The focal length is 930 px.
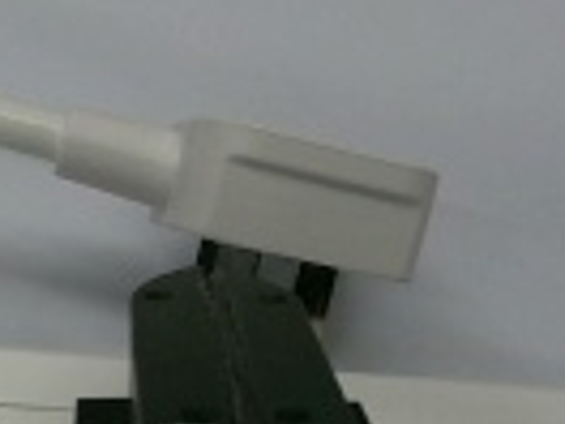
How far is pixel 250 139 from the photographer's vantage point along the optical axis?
0.126 m

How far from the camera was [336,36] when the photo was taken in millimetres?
201

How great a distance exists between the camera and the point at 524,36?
8.11 inches

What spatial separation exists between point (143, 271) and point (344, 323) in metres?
0.035

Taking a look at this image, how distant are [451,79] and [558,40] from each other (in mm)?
26

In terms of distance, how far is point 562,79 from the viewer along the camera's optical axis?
199 mm

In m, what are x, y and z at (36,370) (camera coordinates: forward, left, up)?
(0.116, 0.032, -0.020)

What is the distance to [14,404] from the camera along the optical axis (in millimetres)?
113

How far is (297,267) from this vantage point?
0.153 metres

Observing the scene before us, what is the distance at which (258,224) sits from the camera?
0.128 m

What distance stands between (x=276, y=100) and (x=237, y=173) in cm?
6.4

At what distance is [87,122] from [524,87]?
0.098 meters

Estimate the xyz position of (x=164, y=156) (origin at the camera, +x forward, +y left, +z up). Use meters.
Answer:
(0.134, 0.017, 0.008)

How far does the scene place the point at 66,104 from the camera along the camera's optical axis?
0.594ft

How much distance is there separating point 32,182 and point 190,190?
5.1cm

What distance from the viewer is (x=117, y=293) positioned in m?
0.155

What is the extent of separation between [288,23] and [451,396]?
0.342 feet

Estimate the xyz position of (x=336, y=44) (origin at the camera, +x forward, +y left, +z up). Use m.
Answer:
(0.199, -0.010, 0.034)
